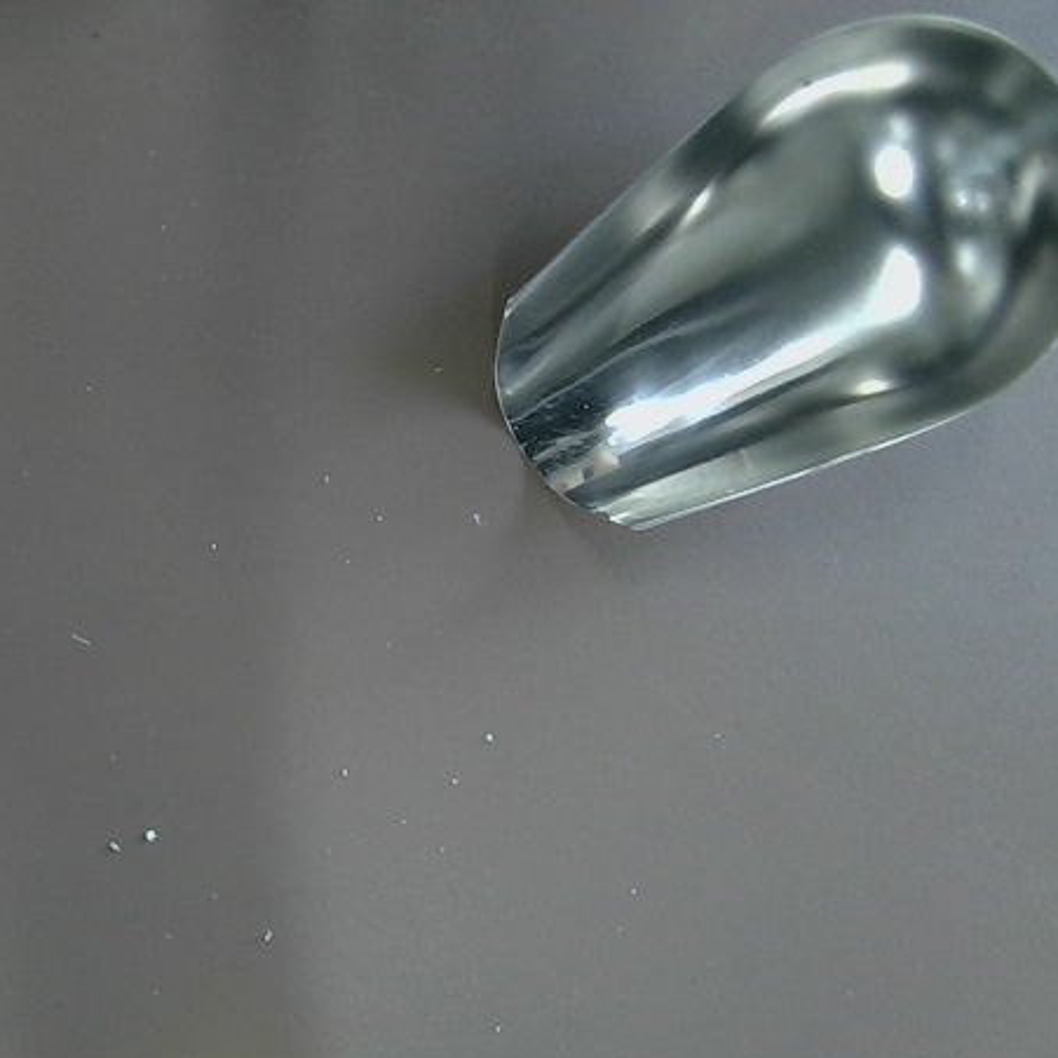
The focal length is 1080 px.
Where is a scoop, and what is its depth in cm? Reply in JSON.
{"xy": [803, 270], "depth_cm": 27.8}
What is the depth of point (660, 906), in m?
0.32
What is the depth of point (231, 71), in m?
0.30
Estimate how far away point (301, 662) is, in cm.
31.1
